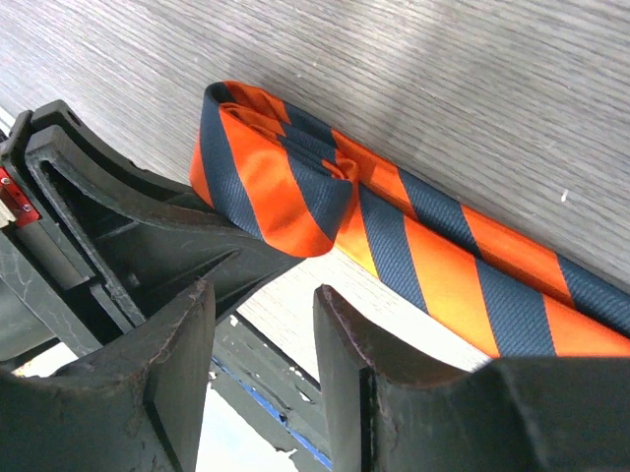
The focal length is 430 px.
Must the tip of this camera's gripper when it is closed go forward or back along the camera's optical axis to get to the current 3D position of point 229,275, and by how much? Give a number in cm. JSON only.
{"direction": "forward", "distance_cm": 3.7}

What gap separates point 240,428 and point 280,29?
309 mm

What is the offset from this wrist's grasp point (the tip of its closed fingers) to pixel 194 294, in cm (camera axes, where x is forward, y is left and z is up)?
(-2.1, 1.8, 0.2)

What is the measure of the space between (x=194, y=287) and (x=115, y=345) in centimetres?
4.9

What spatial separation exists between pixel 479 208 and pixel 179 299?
4.32 inches

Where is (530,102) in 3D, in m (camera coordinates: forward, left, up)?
(0.137, -0.065, 0.041)

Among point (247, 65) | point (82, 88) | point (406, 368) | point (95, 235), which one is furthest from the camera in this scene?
point (82, 88)

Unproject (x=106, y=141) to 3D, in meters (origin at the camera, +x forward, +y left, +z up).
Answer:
(0.293, 0.150, 0.069)

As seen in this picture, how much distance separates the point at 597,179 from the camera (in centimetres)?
13.6

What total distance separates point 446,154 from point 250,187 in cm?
7.3

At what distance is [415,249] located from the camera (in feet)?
0.556

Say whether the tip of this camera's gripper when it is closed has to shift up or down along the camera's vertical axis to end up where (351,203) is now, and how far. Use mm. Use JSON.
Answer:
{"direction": "up", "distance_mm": 33}

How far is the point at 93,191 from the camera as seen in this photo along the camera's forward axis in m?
0.129

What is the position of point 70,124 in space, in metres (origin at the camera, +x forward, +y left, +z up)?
(0.151, 0.092, 0.042)

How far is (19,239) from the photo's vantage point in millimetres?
128

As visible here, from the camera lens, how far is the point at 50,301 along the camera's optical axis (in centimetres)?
13.5

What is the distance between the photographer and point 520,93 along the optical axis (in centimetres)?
13.7

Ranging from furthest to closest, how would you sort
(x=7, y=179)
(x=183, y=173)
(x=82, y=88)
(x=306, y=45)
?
(x=82, y=88)
(x=183, y=173)
(x=306, y=45)
(x=7, y=179)

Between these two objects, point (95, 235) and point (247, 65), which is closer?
point (95, 235)

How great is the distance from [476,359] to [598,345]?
0.052 meters

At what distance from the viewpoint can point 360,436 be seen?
0.233 ft

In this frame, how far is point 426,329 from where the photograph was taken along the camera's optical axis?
0.650ft

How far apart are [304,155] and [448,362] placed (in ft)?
0.377

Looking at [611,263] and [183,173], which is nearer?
[611,263]

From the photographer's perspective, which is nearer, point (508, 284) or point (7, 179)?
point (7, 179)

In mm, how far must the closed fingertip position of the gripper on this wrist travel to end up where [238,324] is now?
154

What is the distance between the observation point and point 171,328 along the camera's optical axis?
0.096 m
